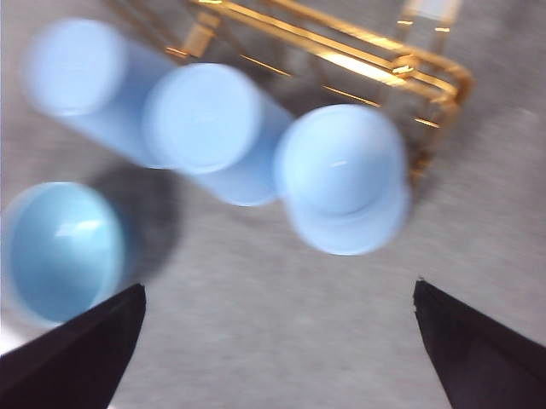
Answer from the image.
The bowl seen at column 60, row 249 sits 377 millimeters from the camera.
Going straight from the surface at column 140, row 336 to the bowl seen at column 60, row 249 covers 116 millimeters.
As far as I can tell, the surface at column 141, row 56 is 229 millimeters from the camera.
Measured from the camera, the surface at column 140, row 336 is 369 millimeters away.
